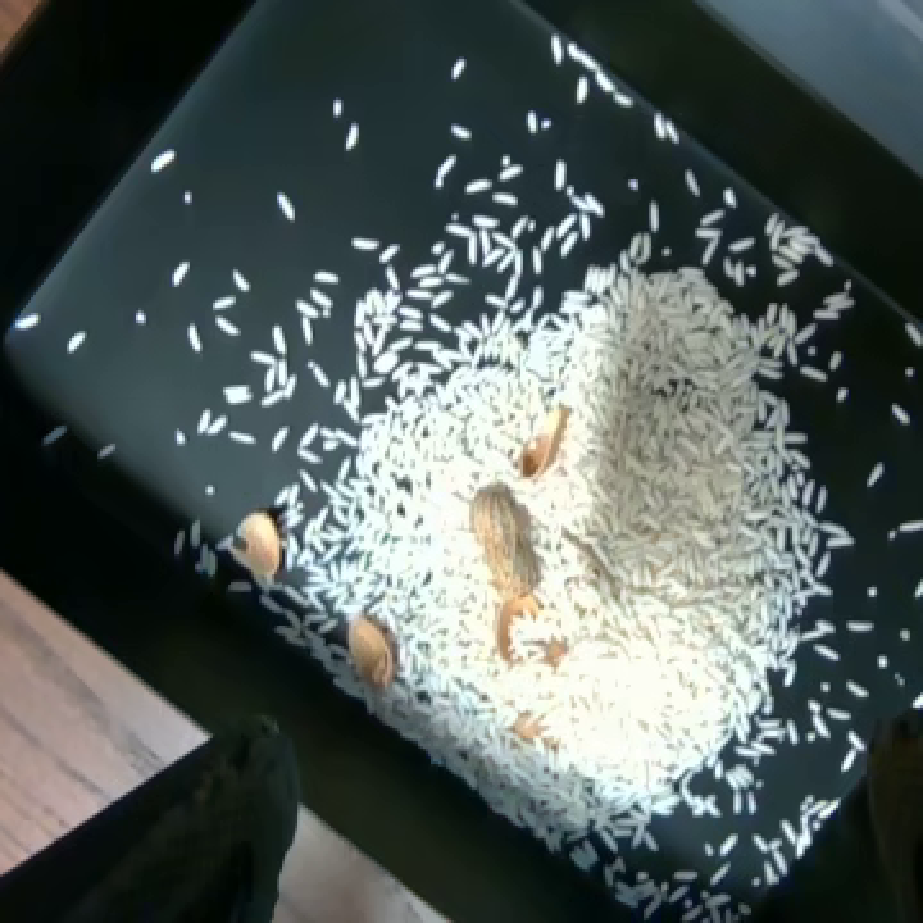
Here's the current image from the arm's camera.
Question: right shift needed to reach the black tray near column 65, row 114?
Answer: no

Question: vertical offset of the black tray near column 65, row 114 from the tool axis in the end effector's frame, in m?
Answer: up by 0.061 meters

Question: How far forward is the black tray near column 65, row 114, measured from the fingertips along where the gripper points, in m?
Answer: approx. 0.134 meters

